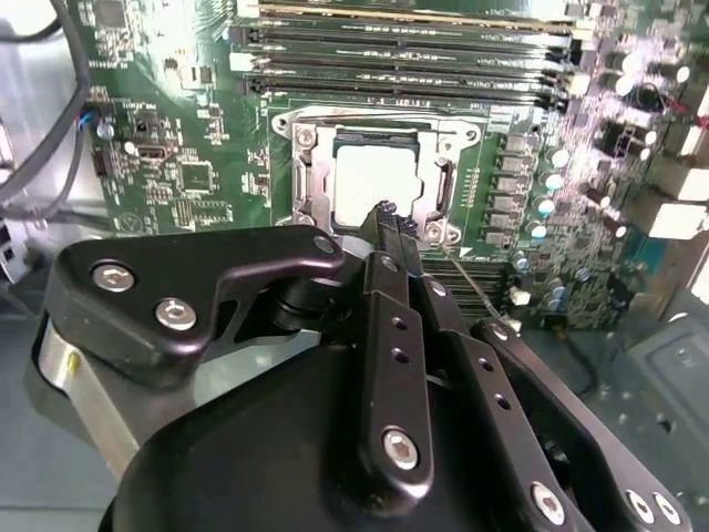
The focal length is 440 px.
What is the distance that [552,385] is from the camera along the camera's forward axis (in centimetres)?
10.2

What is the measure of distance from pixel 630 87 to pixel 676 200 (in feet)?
0.19

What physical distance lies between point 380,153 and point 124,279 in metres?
0.16

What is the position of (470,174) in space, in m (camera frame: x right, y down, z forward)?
(0.061, -0.046, 0.228)

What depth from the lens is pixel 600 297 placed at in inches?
10.55

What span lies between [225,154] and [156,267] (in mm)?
158

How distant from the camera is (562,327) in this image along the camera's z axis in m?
0.27

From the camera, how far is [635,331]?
0.839 ft

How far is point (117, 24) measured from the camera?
7.63 inches

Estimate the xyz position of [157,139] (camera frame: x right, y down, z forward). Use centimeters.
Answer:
(-9.6, -6.2, 21.6)

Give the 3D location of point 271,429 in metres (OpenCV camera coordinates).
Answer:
(-0.012, 0.024, 0.065)

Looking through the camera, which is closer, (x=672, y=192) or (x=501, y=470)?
(x=501, y=470)

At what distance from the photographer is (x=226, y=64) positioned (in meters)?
0.20

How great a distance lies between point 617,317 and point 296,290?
0.25 metres

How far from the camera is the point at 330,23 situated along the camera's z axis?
0.19m

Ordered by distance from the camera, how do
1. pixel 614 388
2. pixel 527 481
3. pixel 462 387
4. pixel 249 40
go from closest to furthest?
pixel 527 481 < pixel 462 387 < pixel 249 40 < pixel 614 388

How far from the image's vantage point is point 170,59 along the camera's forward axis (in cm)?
20.1

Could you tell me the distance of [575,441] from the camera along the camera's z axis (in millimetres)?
90

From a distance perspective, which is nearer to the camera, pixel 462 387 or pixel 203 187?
pixel 462 387

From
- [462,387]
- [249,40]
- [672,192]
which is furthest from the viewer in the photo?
[672,192]

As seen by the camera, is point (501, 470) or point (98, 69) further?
point (98, 69)

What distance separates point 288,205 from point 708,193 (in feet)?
0.67

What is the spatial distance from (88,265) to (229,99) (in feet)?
0.52
